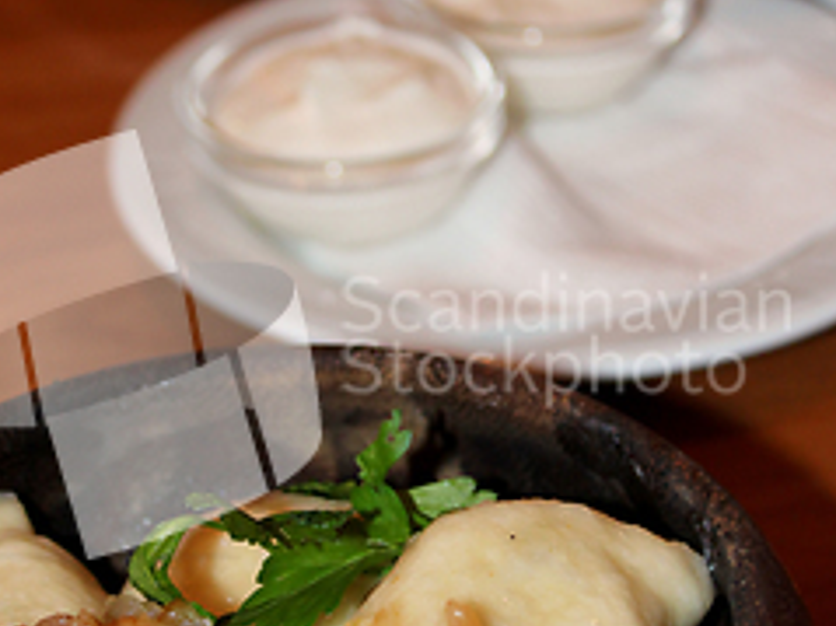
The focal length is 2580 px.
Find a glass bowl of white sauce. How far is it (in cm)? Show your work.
Position in the image: (344, 120)
Opposite edges: (187, 120), (505, 120)
Span in the image = 505 - 187 = 318 px
Actual span ≈ 6.9 cm
Depth = focal length * actual span / span in the image = 2580 * 6.9 / 318 = 56.0 cm
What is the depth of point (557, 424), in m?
0.39
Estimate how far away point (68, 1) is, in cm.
67.1
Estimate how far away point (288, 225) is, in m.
0.54
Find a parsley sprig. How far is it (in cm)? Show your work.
Position in the image: (313, 540)
Opposite edges: (145, 596), (473, 480)
Span in the image = sqrt((473 - 145)^2 + (596 - 480)^2) = 348 px
Actual span ≈ 5.1 cm
Depth = focal length * actual span / span in the image = 2580 * 5.1 / 348 = 37.8 cm
